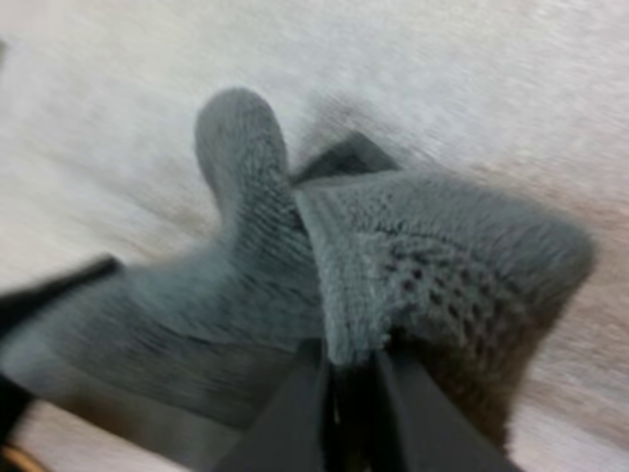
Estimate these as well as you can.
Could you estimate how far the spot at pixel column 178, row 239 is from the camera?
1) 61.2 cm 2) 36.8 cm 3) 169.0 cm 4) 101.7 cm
2
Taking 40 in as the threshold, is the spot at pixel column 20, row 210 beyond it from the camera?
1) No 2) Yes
1
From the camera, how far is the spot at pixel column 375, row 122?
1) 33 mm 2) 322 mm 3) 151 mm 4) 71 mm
2
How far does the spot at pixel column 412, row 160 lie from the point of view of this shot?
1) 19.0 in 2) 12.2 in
2
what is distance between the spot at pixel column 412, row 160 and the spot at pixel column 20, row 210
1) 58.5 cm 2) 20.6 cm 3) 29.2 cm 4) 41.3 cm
3
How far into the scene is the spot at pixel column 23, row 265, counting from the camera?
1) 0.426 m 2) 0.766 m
1
